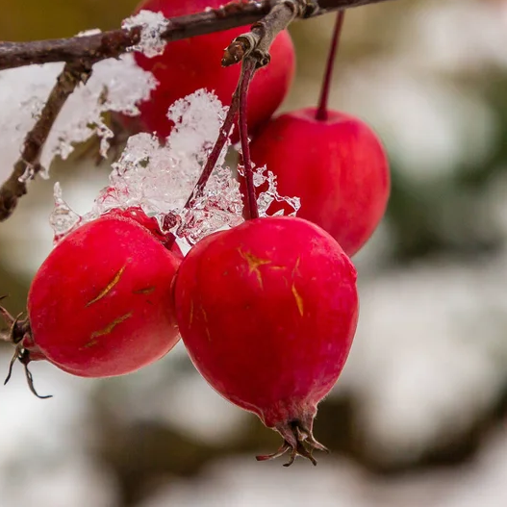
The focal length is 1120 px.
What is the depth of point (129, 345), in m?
0.124
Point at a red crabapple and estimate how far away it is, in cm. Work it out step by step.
Pixel: (269, 320)
Edges: (250, 220), (292, 459)
Size in pixels = √((292 - 250)² + (459 - 220)²) = 243 px
True size ≈ 2.5 cm
Distance from the camera = focal length × true size / size in pixels = 1120 × 2.5 / 243 = 11.5 cm
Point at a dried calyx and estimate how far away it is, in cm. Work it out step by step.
Pixel: (20, 343)
Edges: (3, 296), (38, 397)
Size in pixels = √((38 - 3)² + (397 - 296)²) = 107 px
True size ≈ 1.3 cm
Distance from the camera = focal length × true size / size in pixels = 1120 × 1.3 / 107 = 13.6 cm
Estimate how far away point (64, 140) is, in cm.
15.9
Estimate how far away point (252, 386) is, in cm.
11.6
